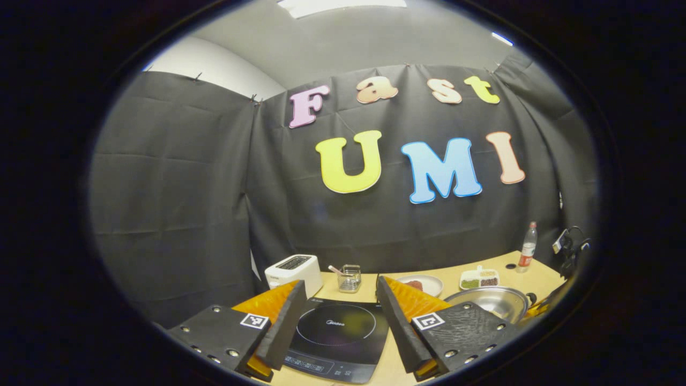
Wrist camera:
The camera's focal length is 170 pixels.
depth check: the spot at pixel (241,119) vs the spot at pixel (223,224), which is farther
The spot at pixel (241,119).

Pick the nearer of the spot at pixel (252,78) and the spot at pixel (453,251).
The spot at pixel (453,251).

Guess how far the spot at pixel (226,197) is from the lens. Answer in cm. Round it.
84 cm.

Guess how far the spot at pixel (287,197) is from the lens. Answer in cm. Round it.
92 cm.

Could you work out the distance between the spot at pixel (287,197) and the spot at pixel (472,111)? Answer in cm. Round it.
122 cm.

Say the depth of the spot at pixel (472,111). Answer in cm. Round it.
64 cm.

